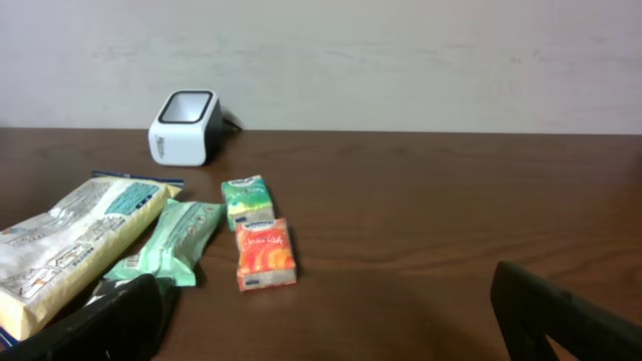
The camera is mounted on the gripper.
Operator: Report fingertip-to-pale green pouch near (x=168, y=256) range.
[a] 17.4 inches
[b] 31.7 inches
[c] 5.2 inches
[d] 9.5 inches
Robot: [d]
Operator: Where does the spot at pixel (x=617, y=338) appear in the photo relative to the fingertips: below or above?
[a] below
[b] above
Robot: [a]
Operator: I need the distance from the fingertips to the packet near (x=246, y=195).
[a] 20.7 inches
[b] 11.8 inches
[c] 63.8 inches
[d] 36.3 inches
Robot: [b]
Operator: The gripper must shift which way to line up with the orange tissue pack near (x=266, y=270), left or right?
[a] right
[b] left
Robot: [b]
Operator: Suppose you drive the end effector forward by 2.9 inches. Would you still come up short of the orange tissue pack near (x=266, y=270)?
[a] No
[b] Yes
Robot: [b]
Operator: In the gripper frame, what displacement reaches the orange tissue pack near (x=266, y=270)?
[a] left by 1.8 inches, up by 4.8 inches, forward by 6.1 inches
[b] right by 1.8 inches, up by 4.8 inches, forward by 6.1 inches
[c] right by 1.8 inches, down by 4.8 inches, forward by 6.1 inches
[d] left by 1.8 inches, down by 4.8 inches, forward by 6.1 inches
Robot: [d]
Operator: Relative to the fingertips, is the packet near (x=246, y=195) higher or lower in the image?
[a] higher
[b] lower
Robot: [a]
